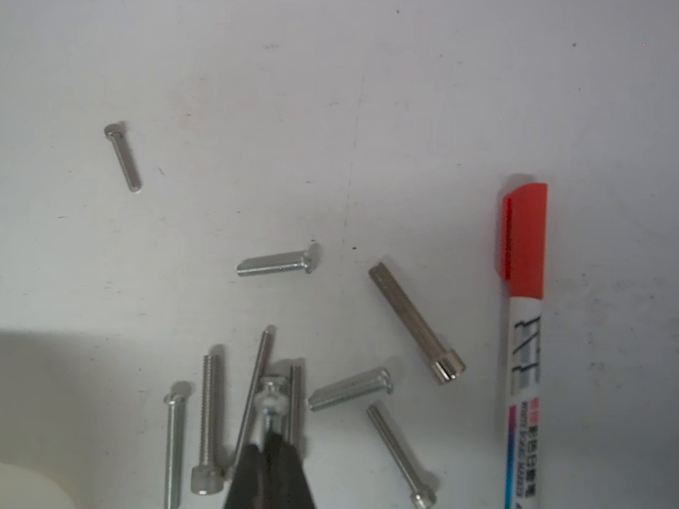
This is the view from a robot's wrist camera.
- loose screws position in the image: (209, 427)
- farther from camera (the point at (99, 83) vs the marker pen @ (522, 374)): The point at (99, 83).
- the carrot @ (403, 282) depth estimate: No carrot visible.
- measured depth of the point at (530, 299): 17 centimetres.
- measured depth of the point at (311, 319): 18 centimetres.
